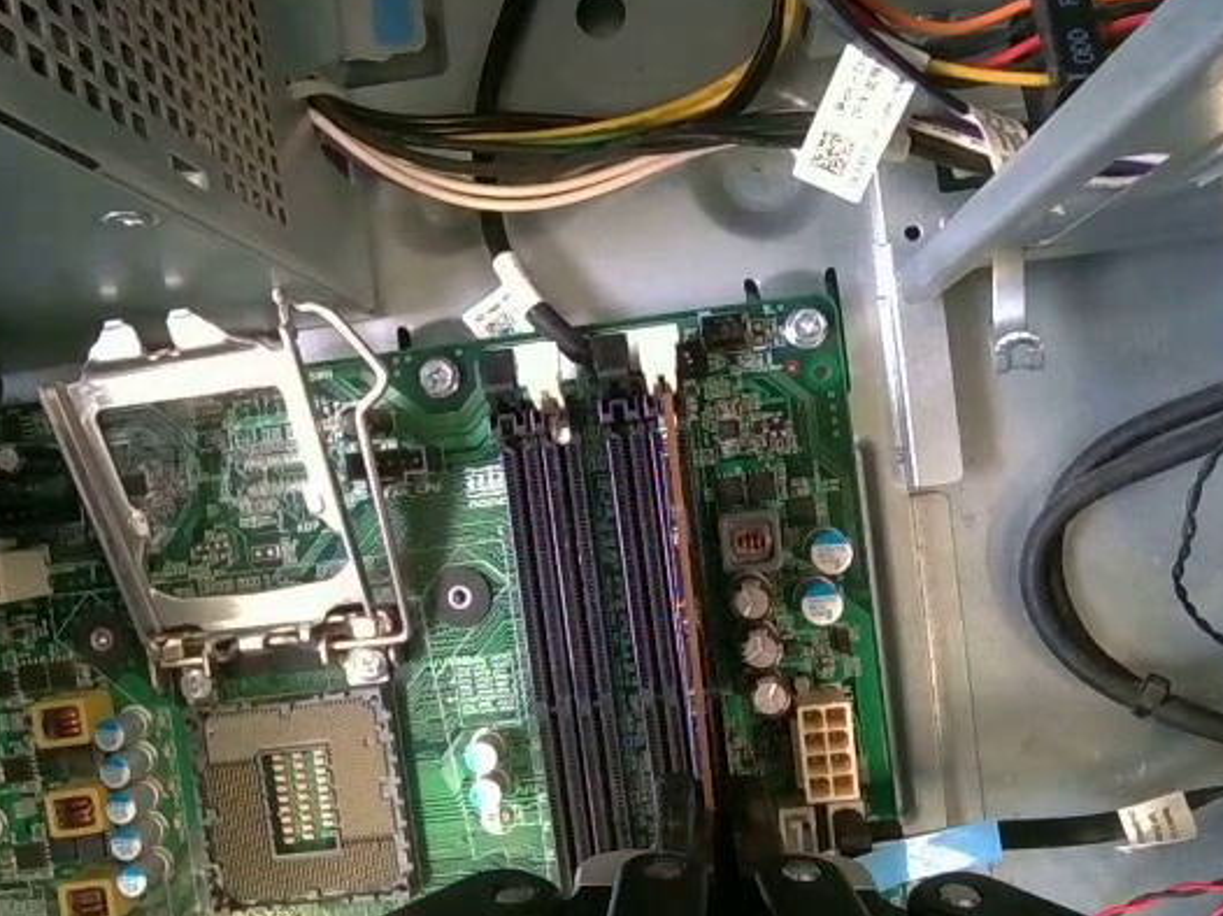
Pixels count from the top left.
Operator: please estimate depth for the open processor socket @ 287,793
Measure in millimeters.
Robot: Approx. 186 millimeters
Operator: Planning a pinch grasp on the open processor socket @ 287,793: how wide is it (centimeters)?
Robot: Approx. 4.1 centimeters
